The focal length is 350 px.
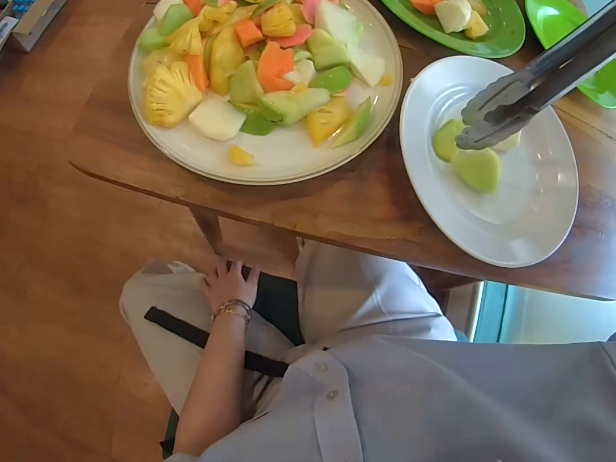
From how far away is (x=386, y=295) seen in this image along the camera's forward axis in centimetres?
47.9

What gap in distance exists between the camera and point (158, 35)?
274mm

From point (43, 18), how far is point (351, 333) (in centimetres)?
171.2

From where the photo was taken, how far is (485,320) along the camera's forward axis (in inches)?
31.76

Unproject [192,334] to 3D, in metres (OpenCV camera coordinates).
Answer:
(-0.159, 0.148, 0.452)

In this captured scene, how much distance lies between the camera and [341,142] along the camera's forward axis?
0.940 ft

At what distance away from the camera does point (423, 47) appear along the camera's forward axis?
336mm

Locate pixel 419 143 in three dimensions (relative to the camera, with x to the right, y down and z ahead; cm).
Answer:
(9.8, -7.5, 28.6)

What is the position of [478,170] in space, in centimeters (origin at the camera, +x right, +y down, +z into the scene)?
(15.6, -5.2, 28.8)

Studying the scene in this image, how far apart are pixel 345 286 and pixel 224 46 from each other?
361mm

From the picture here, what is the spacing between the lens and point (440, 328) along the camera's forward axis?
0.46 m

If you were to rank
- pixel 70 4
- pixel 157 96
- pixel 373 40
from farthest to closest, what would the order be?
1. pixel 70 4
2. pixel 373 40
3. pixel 157 96

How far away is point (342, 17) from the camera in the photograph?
11.07 inches

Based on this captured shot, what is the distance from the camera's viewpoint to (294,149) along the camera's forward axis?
285 millimetres

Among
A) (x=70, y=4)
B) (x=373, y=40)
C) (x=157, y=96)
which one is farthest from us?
(x=70, y=4)

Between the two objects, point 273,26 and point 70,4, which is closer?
point 273,26

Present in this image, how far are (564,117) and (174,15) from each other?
1.559 ft

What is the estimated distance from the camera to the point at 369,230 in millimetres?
291

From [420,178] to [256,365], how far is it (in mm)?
320

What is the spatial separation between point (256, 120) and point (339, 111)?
7.2cm

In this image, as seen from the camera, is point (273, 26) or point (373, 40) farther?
point (373, 40)

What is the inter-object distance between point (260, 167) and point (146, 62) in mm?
153
